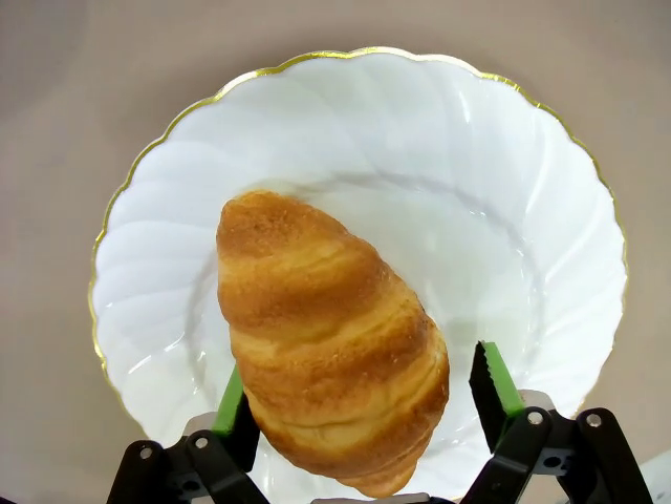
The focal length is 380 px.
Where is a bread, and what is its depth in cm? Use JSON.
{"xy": [330, 340], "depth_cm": 10.1}
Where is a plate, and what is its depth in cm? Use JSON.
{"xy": [524, 210], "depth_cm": 11.9}
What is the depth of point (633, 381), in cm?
17.7
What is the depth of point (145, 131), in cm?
11.5
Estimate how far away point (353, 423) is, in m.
0.103
